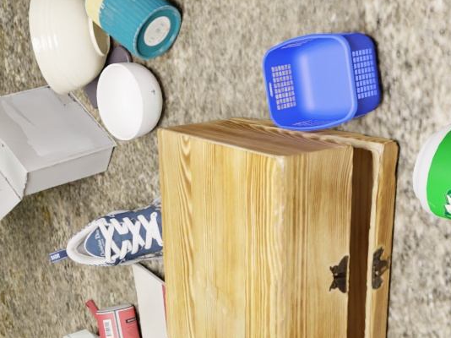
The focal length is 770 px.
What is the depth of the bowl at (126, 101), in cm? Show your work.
Opposite edges: (129, 62), (129, 140)
Real size across the view: about 10.8 cm
Size in the image = 140 - 62 = 78 px
Distance = focal length * real size / size in the image = 770 * 10.8 / 78 = 106.6 cm
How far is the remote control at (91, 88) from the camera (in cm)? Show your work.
Opposite edges: (126, 49), (87, 98)
Real size across the view: about 9.2 cm
Size in the image = sqrt((126 - 87)^2 + (98 - 49)^2) = 63 px
Distance = focal length * real size / size in the image = 770 * 9.2 / 63 = 112.4 cm
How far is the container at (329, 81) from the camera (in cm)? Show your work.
Opposite edges: (264, 80), (379, 80)
Real size across the view: about 12.1 cm
Size in the image = 379 - 264 = 115 px
Distance = focal length * real size / size in the image = 770 * 12.1 / 115 = 81.0 cm
